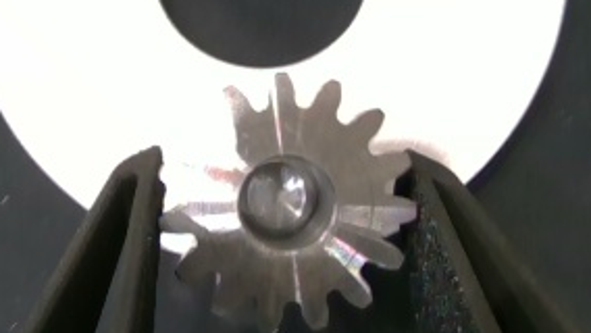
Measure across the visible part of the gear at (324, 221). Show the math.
True size ≈ 3.4 cm
Edge pixels: (221, 169), (403, 261)
Size in pixels = √((403 − 221)² + (261 − 169)²) = 204 px
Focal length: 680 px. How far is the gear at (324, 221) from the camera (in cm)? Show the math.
Distance from the camera = focal length × true size ÷ size in pixels = 680 × 3.4 ÷ 204 = 11.3 cm
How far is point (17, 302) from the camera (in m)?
0.17
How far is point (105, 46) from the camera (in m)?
0.16
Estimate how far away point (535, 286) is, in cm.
9.0
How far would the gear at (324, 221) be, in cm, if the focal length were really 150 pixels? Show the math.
Distance from the camera = focal length × true size ÷ size in pixels = 150 × 3.4 ÷ 204 = 2.5 cm
